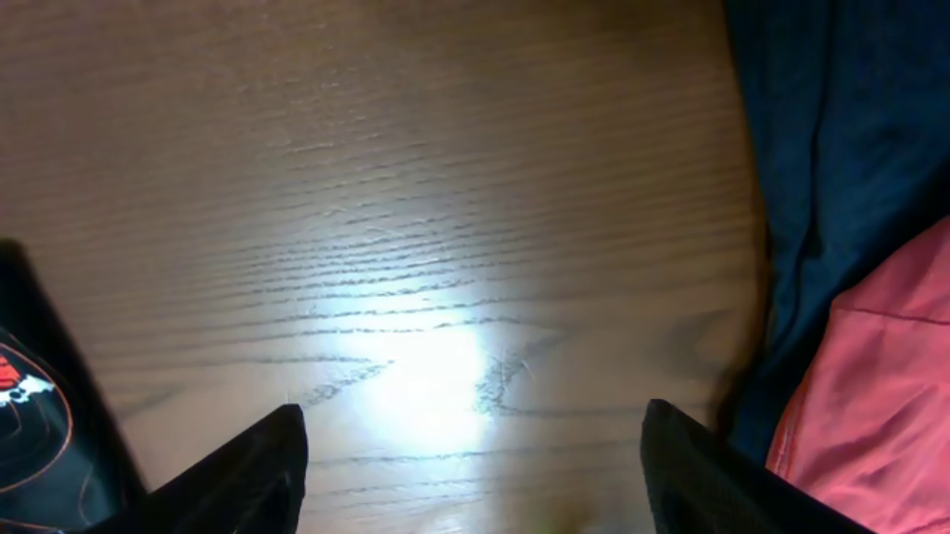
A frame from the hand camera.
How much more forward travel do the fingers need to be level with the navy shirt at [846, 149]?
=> Around 10.8 cm forward.
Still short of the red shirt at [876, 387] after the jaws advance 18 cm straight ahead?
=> no
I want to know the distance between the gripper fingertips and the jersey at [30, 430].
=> The fingertips are 25.3 cm from the jersey at [30, 430].
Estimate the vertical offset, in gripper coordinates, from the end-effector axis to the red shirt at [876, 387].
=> The up/down move of the end effector in its own frame that lines it up with the red shirt at [876, 387] is 4.9 cm down.
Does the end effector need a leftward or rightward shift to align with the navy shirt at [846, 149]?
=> The answer is right.
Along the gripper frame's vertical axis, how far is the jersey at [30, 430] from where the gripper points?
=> The TCP, moving up or down in the end effector's frame to center on the jersey at [30, 430], needs to go 9.6 cm down.
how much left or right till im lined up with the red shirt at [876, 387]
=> It comes to 15.8 cm right.
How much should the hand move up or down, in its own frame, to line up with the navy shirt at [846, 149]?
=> Just 3.7 cm up.
